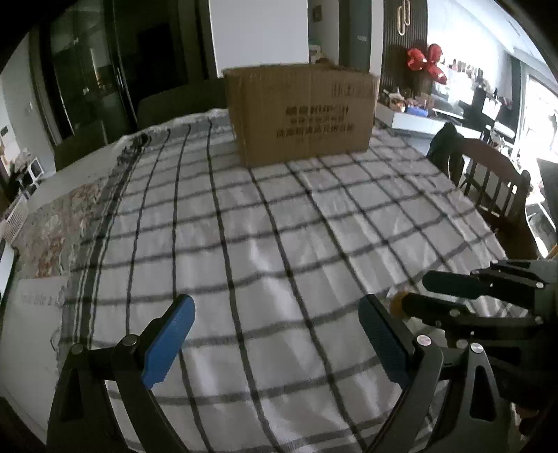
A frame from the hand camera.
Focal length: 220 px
Operator: distance from camera to the spot at x=140, y=125, in cm?
Robot: Roughly 58.9 centimeters.
Operator: What's the camera depth reading for the cardboard box at x=301, y=113, in cm?
Robot: Roughly 26.8 centimeters.
Operator: Along the viewing direction, how far away is the spot at x=360, y=214, in cm?
Robot: Roughly 24.7 centimeters.
Operator: Give me the direct distance from the spot at x=114, y=140 to the spot at x=289, y=177. Report lengths in cm.
Robot: Roughly 177.0 centimeters.
Operator: How far into the scene is the spot at x=114, y=140, counting from the camera, in cm?
Robot: Roughly 123.9 centimeters.
